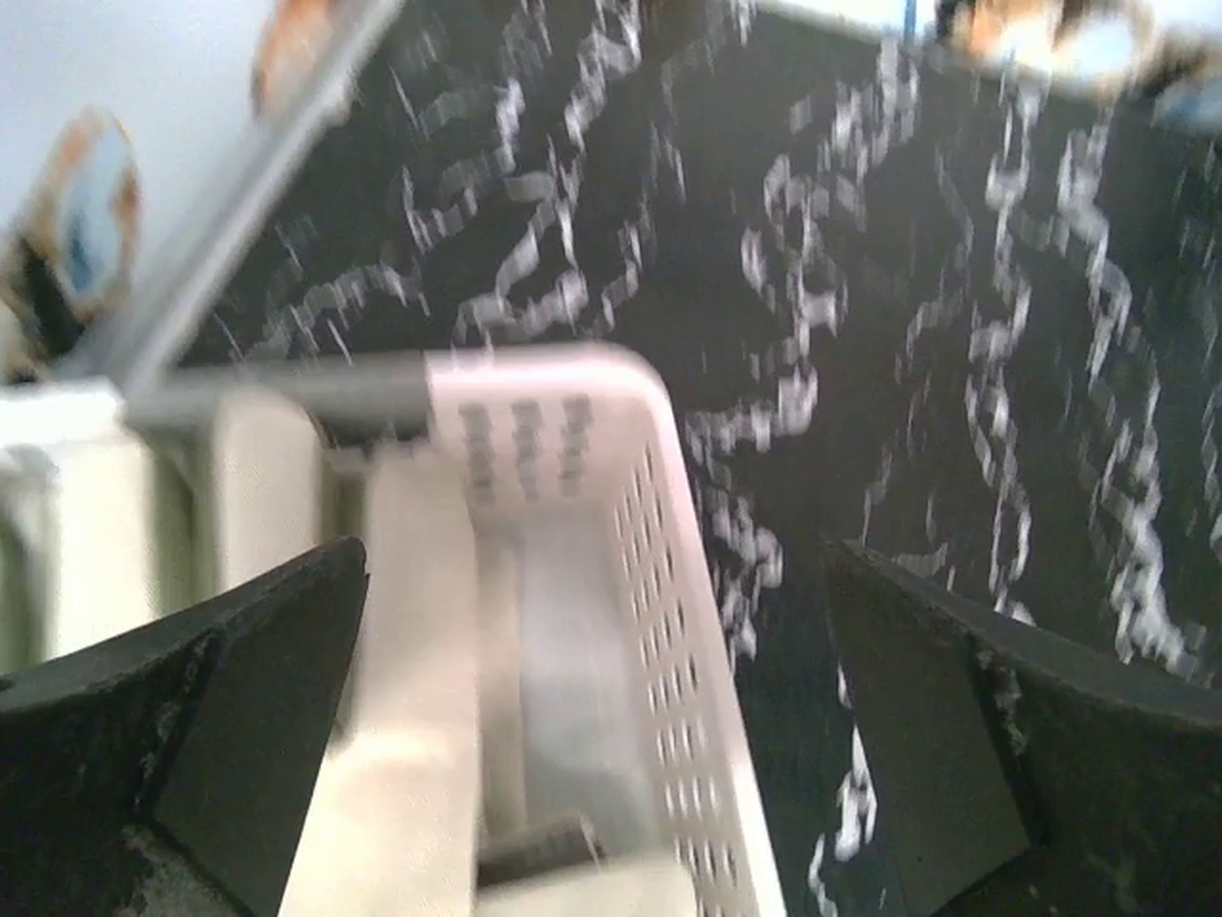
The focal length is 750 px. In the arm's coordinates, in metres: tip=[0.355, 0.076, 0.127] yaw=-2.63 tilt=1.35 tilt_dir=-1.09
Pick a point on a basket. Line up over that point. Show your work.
Basket: at (562, 434)
Spot straight below the gripper: (555, 672)
Offset right in the image ≈ -0.003 m
Offset up in the image ≈ 0.062 m
Image right, in the arm's axes = (cos(yaw), sin(yaw)) = (cos(-2.63), sin(-2.63)) = (-0.872, -0.490)
Image up, in the arm's axes = (-sin(yaw), cos(yaw)) = (0.490, -0.872)
Move = offset right · image right + offset up · image up = -0.003 · (-0.872, -0.490) + 0.062 · (0.490, -0.872) = (0.033, -0.053) m
Target = tip + move = (0.355, 0.076) + (0.033, -0.053) = (0.388, 0.023) m
Distance to move = √(0.033² + (-0.053)²) = 0.062 m
Lined up before moving (within 0.02 m)? 0.062 ≥ 0.02, so no
